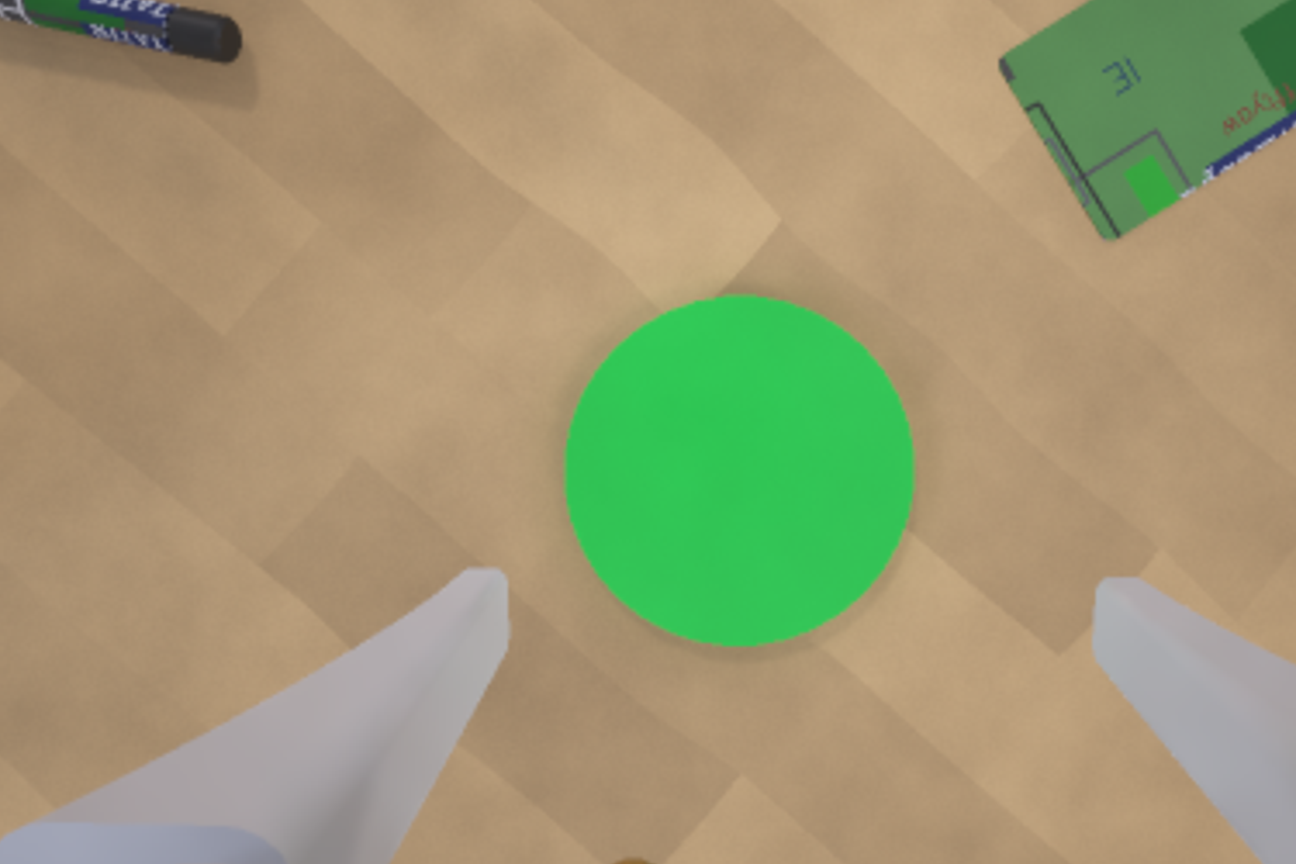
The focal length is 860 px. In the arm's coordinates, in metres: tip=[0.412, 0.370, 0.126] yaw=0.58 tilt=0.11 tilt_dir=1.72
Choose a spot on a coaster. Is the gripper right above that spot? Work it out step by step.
Coaster: at (737, 471)
Spot straight below the gripper: (760, 503)
Offset right in the picture ≈ -0.005 m
Offset up in the picture ≈ 0.008 m
Picture right, in the arm's axes = (cos(yaw), sin(yaw)) = (cos(0.58), sin(0.58)) = (0.836, 0.548)
Picture up, in the arm's axes = (-sin(yaw), cos(yaw)) = (-0.548, 0.836)
Move = offset right × picture right + offset up × picture up = -0.005 × (0.836, 0.548) + 0.008 × (-0.548, 0.836) = (-0.009, 0.004) m
New position = tip + move = (0.412, 0.370) + (-0.009, 0.004) = (0.403, 0.374) m
Distance to move = √((-0.009)² + 0.004²) = 0.010 m
Lined up (within 0.02 m)? 0.010 < 0.02, so yes
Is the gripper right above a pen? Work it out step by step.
Pen: at (39, 1)
Spot straight below the gripper: (760, 503)
Offset right in the picture ≈ -0.165 m
Offset up in the picture ≈ 0.114 m
Picture right, in the arm's axes = (cos(yaw), sin(yaw)) = (cos(0.58), sin(0.58)) = (0.836, 0.548)
Picture up, in the arm's axes = (-sin(yaw), cos(yaw)) = (-0.548, 0.836)
Move = offset right × picture right + offset up × picture up = -0.165 × (0.836, 0.548) + 0.114 × (-0.548, 0.836) = (-0.200, 0.005) m
New position = tip + move = (0.412, 0.370) + (-0.200, 0.005) = (0.212, 0.375) m
Distance to move = √((-0.200)² + 0.005²) = 0.200 m
Lined up (within 0.02 m)? 0.200 ≥ 0.02, so no
